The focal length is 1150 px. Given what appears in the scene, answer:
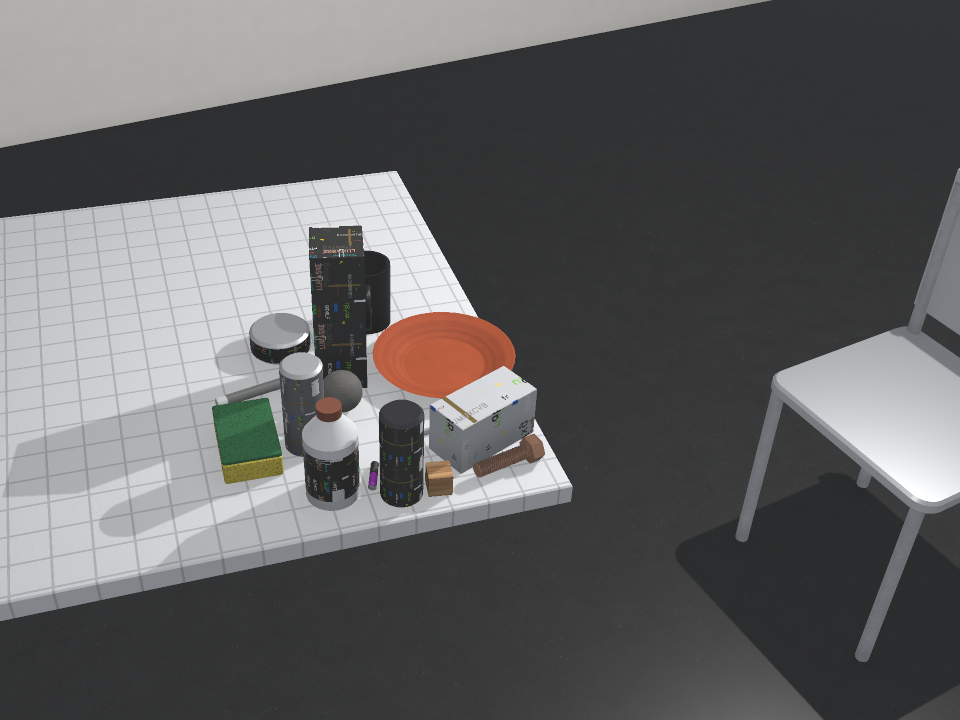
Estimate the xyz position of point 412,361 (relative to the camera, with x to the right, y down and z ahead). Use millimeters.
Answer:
(-96, 2, 1632)

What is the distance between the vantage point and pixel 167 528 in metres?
1.363

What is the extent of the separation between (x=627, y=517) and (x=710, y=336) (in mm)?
788

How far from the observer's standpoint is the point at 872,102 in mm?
4548

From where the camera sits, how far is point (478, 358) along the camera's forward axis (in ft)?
5.393

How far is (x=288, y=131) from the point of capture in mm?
4143

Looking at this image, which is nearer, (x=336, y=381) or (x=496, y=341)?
(x=336, y=381)

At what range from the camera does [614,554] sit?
101.26 inches

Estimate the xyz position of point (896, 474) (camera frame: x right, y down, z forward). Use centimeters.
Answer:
(77.4, 21.3, 213.7)

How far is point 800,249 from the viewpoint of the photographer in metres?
3.642

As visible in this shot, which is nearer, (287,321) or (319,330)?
(319,330)

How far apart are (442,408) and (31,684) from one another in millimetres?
1280

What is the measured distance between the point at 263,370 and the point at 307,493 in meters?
0.269

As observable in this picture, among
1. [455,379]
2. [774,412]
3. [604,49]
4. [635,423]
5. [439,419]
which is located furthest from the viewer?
[604,49]

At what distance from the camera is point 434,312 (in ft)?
5.571

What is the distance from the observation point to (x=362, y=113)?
168.65 inches

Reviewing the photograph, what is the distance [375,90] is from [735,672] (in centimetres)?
285.3
